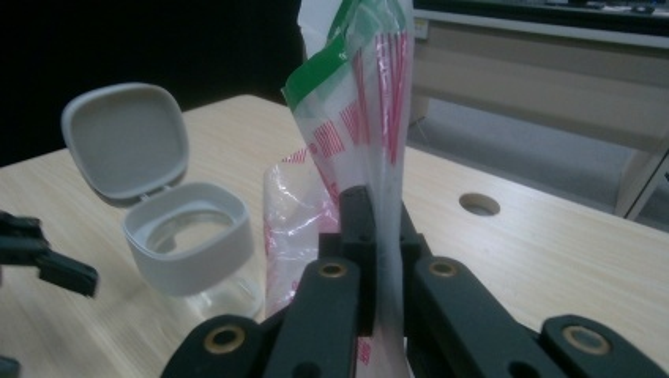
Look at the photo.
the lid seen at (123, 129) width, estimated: 7.5 cm
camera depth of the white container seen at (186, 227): 25.9 cm
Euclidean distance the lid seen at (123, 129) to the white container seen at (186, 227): 8.1 cm
